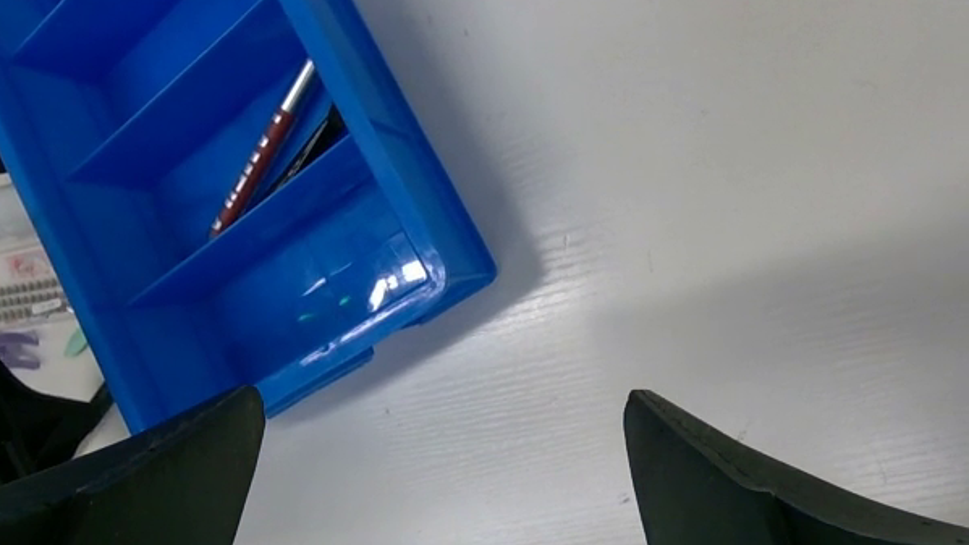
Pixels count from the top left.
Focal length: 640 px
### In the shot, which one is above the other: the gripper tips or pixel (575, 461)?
the gripper tips

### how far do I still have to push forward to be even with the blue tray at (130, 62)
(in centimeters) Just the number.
30.5

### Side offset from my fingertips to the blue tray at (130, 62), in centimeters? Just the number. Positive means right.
-21.2

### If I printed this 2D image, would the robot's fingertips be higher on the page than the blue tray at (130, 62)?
no

